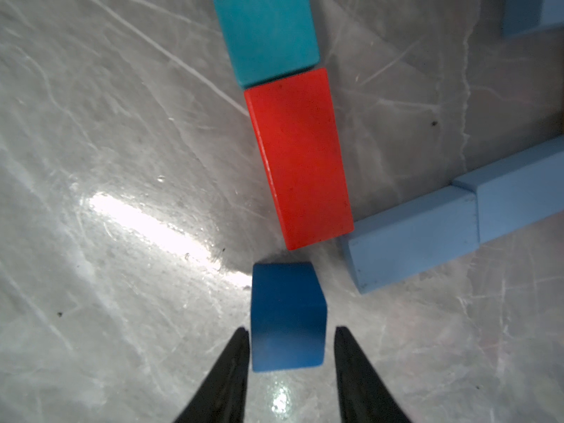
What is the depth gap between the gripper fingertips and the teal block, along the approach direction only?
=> 1.2 inches
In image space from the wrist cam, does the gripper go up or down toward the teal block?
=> up
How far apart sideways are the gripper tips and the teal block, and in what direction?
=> 0.3 inches to the left
